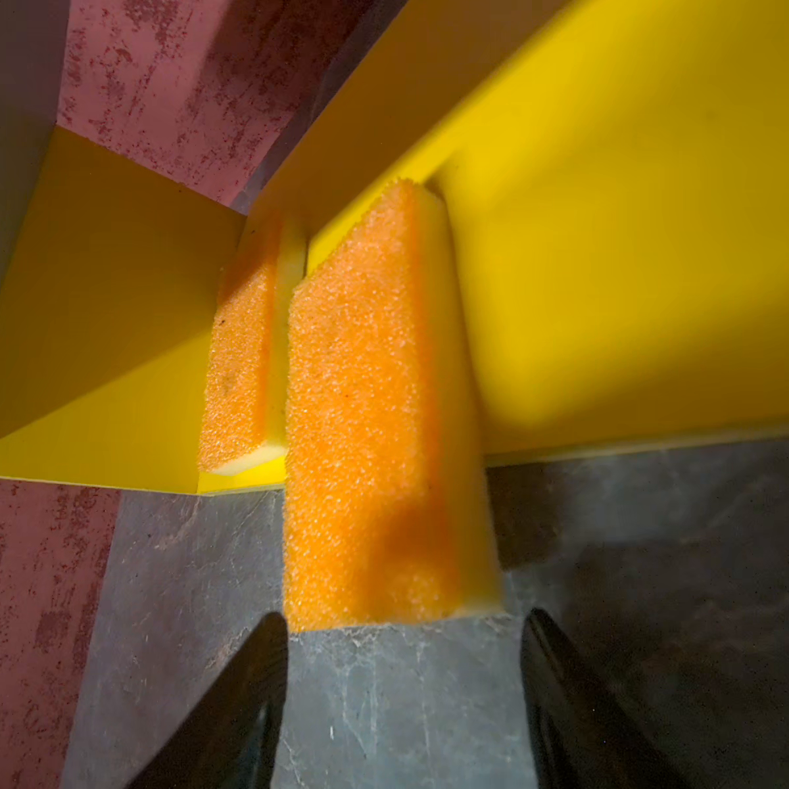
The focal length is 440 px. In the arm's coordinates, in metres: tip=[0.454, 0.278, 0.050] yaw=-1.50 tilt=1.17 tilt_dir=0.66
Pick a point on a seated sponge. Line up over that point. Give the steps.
Seated sponge: at (245, 342)
Where the gripper would land: (405, 635)
Error right in the image: about -0.109 m
Error up in the image: about 0.112 m
Image right, in the arm's axes = (cos(yaw), sin(yaw)) = (cos(-1.50), sin(-1.50)) = (0.071, -0.997)
Image up, in the arm's axes = (-sin(yaw), cos(yaw)) = (0.997, 0.071)
Move = error right * image right + error up * image up = -0.109 * (0.071, -0.997) + 0.112 * (0.997, 0.071) = (0.104, 0.117) m
New position = tip + move = (0.454, 0.278) + (0.104, 0.117) = (0.558, 0.395) m
Length of the move = sqrt(0.104^2 + 0.117^2) = 0.157 m
Lined up already (within 0.02 m)? 0.157 >= 0.02, so no
